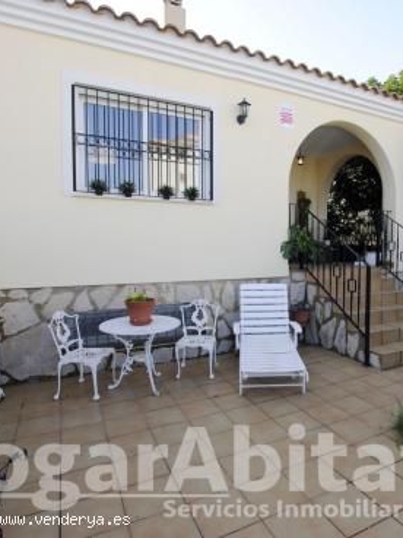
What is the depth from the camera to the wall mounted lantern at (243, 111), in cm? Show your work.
Opposite edges: (246, 98), (238, 124)
Physical span parallel to the image plane ~ 36.6 cm
Apparent span = sqrt((246 - 238)**2 + (124 - 98)**2) = 27 px
Focal length ~ 380 px
Depth = focal length * physical span / apparent span = 380 * 36.6 / 27 = 515.1 cm
